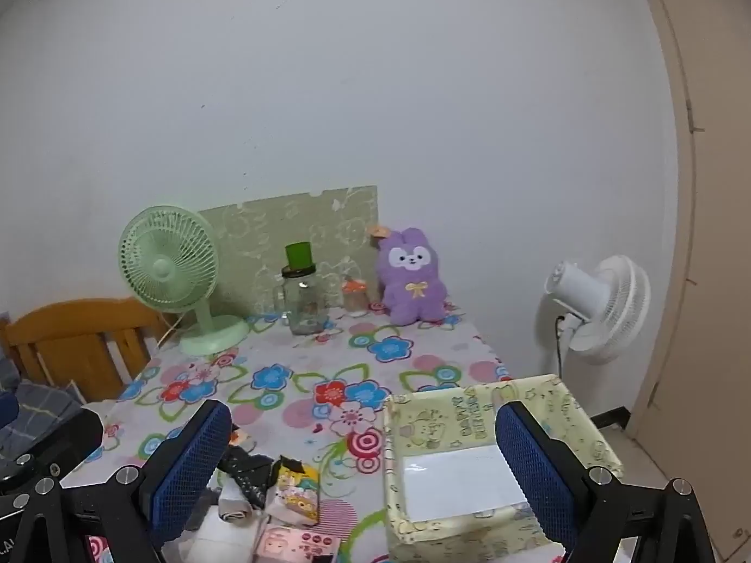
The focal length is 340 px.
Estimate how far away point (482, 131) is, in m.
0.69
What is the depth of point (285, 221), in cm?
75.4
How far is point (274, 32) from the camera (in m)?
0.56
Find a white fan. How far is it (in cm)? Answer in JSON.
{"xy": [608, 302], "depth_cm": 64.6}
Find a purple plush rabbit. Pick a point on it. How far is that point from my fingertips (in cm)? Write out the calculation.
Where the fingertips would meet: at (365, 402), depth ≈ 12.9 cm
Purple plush rabbit: at (414, 292), depth ≈ 68.6 cm
Forward = object depth − fingertip depth = 68.6 − 12.9 = 55.7 cm
Right of the fingertips ≈ 10.7 cm
Down from the fingertips ≈ -7.3 cm
Straight-line distance = √(forward² + right² + down²) = √(55.7² + 10.7² + (-7.3)²) = 57.2 cm
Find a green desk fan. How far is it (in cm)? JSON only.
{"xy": [167, 255], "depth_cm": 53.0}
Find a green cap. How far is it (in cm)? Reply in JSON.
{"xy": [300, 258], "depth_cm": 65.4}
